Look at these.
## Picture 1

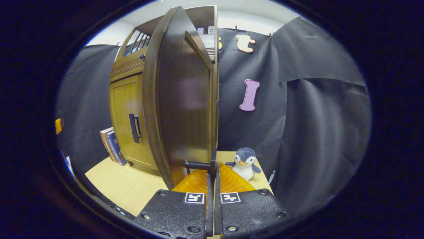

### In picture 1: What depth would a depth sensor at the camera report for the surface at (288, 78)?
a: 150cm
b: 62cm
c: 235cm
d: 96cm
b

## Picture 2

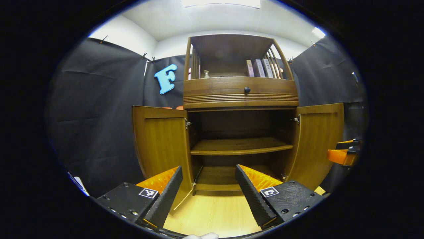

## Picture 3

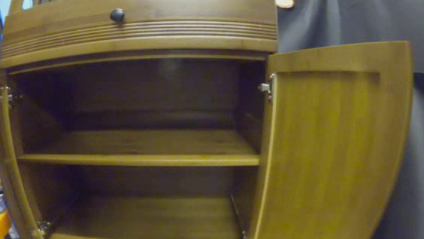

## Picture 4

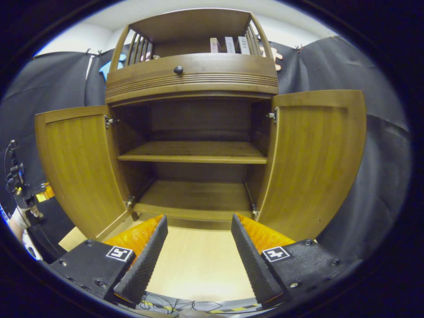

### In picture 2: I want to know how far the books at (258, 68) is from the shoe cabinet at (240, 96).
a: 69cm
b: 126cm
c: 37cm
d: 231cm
c

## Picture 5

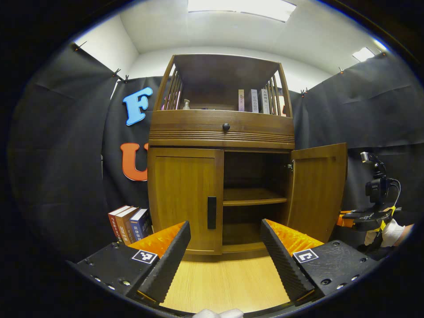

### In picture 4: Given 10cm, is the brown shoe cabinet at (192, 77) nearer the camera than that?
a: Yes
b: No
b

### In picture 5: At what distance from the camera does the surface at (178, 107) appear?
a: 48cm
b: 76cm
b

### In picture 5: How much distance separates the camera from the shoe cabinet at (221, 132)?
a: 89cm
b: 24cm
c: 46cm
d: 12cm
c

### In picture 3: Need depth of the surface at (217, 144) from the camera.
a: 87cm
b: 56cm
b

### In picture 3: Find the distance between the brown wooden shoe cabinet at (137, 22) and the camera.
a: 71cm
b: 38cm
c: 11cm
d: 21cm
b

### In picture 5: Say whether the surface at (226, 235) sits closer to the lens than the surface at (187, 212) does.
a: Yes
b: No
b

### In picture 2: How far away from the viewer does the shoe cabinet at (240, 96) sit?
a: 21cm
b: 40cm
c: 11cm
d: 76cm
b

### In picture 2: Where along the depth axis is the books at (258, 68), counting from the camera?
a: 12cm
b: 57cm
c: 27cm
b

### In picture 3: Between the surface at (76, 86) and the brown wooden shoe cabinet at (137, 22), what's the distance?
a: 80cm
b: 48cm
b

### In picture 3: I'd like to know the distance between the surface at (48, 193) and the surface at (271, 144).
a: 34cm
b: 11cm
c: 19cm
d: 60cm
d

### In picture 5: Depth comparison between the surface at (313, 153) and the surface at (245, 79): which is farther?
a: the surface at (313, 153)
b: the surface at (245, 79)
b

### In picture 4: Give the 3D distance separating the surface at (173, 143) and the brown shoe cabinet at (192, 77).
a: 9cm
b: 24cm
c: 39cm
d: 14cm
c

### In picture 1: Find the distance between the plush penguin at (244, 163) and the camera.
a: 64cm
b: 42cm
b

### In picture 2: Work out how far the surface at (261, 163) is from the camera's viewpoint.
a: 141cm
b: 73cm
b

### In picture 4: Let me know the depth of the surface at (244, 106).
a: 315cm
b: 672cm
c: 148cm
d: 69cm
d

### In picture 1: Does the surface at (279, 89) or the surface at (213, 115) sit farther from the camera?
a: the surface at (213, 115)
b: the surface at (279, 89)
b

